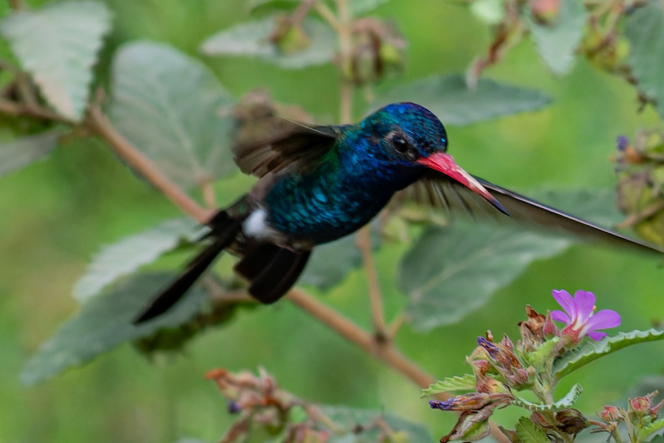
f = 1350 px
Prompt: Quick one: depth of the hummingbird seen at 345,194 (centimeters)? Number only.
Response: 25.3

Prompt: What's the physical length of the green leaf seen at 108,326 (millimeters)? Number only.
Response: 43

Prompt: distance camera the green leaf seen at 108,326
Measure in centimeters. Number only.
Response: 29.8

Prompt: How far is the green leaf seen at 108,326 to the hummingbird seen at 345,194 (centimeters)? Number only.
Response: 7.5

